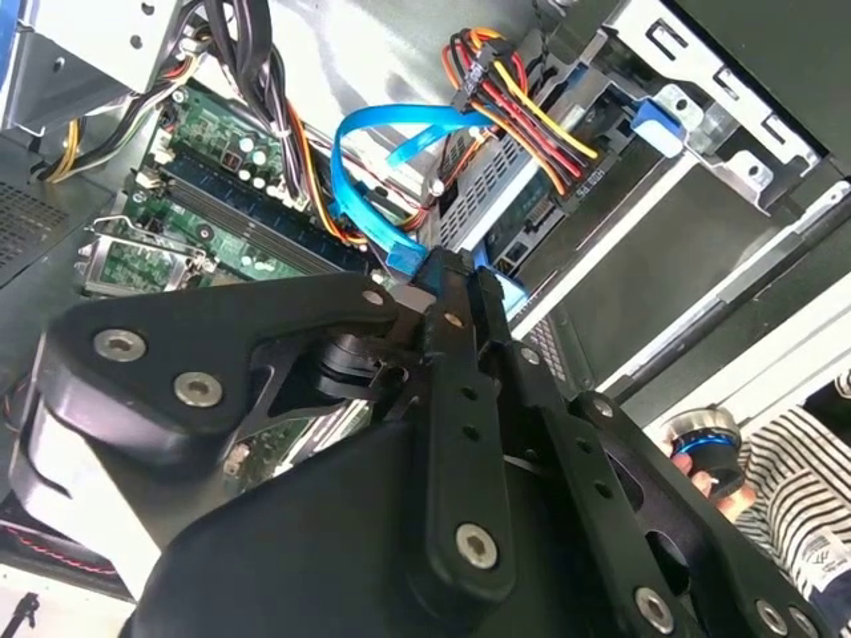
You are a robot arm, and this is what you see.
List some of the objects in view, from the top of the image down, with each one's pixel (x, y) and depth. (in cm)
1. metal drive bracket: [649, 28]; 14.0 cm
2. metal drive bracket: [126, 40]; 14.7 cm
3. green motherboard: [206, 205]; 30.6 cm
4. black RAM module: [286, 234]; 31.3 cm

